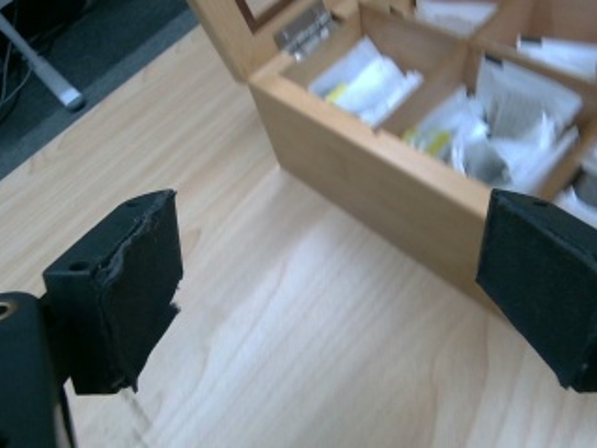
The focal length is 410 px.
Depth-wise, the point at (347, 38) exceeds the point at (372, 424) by 46 millimeters.
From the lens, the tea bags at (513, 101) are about 189 millimeters away.
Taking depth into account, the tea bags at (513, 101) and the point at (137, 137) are 267 millimeters apart.
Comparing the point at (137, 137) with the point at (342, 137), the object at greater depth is the point at (137, 137).
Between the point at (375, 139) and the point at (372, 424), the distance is 130 millimeters.
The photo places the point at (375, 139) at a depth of 175 millimeters.
